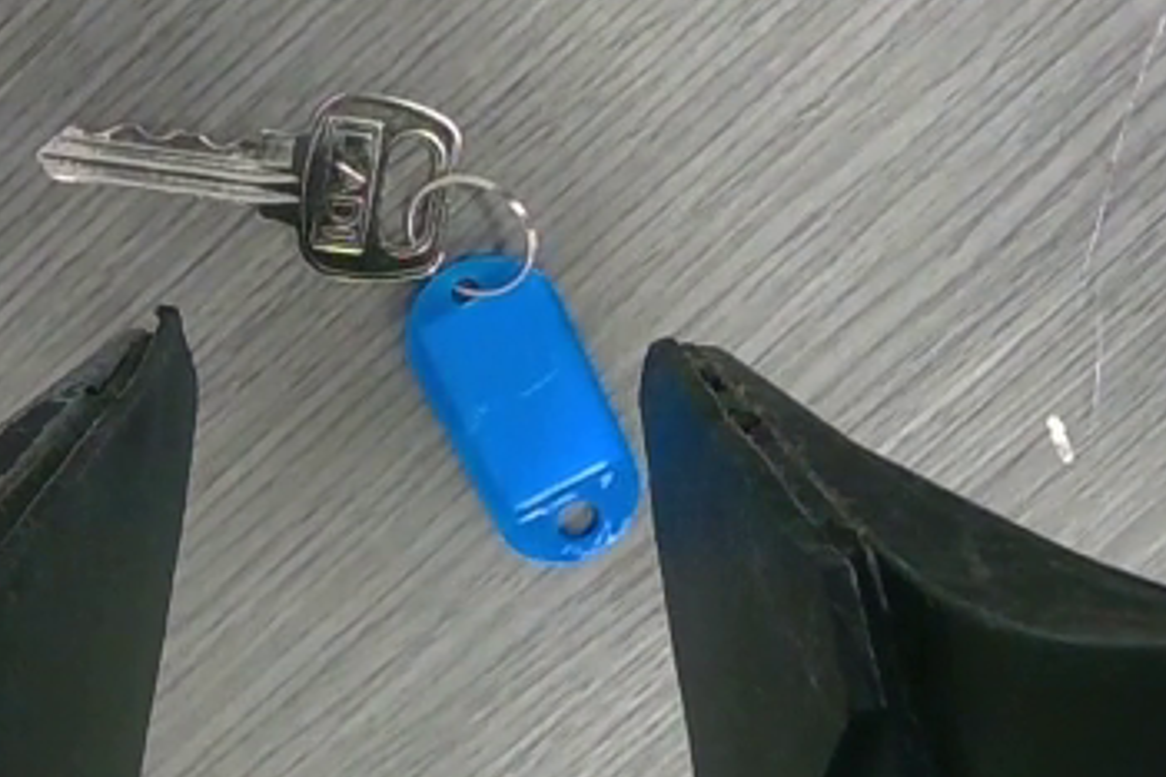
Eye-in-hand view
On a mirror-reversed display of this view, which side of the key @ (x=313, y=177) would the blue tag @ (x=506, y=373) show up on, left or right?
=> Left.
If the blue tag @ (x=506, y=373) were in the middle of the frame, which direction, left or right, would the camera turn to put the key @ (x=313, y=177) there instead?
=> Left.
